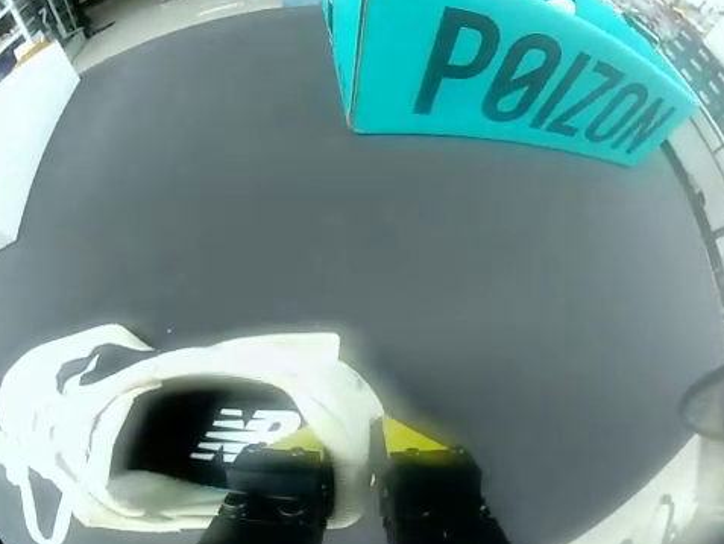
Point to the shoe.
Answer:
(82,406)

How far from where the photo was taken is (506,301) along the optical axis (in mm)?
224

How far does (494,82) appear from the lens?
8.19 inches

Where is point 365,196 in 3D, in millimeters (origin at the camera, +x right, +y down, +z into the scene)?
(2, -57, 241)

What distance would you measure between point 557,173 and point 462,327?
0.675 feet

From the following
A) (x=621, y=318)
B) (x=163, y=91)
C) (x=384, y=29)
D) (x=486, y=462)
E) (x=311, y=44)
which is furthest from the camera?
(x=311, y=44)

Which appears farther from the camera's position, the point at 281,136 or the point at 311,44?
the point at 311,44

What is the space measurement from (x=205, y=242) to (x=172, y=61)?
0.29 metres

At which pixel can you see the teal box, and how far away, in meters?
(522, 79), 0.202 meters

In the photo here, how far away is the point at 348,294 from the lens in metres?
0.21

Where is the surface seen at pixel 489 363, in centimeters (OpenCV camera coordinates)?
(9.1, 6.3, 20.7)

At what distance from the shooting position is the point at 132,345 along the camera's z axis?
182mm

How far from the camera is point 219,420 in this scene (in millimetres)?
131

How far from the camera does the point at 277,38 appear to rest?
0.31 meters

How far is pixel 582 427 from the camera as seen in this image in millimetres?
197

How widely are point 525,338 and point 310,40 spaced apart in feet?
1.29

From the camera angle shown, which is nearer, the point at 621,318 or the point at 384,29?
the point at 384,29

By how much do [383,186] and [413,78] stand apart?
9.0 cm

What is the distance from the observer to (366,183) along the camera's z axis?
0.24 meters
